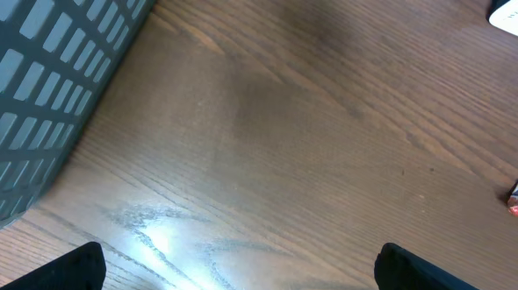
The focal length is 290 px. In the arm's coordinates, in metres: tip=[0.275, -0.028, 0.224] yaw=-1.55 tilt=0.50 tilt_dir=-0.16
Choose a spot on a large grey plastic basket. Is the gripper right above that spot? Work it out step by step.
Large grey plastic basket: at (40, 47)
Going straight down, the gripper lands at: (217, 194)
Offset right in the image ~ -0.116 m
Offset up in the image ~ 0.104 m
Image right, in the arm's axes = (cos(yaw), sin(yaw)) = (cos(-1.55), sin(-1.55)) = (0.021, -1.000)
Image up, in the arm's axes = (-sin(yaw), cos(yaw)) = (1.000, 0.021)
Move = offset right * image right + offset up * image up = -0.116 * (0.021, -1.000) + 0.104 * (1.000, 0.021) = (0.102, 0.118) m
Goal = tip + move = (0.275, -0.028) + (0.102, 0.118) = (0.377, 0.090) m
Length of the move = sqrt(0.102**2 + 0.118**2) = 0.156 m
Lined up (within 0.02 m)? 0.156 >= 0.02, so no
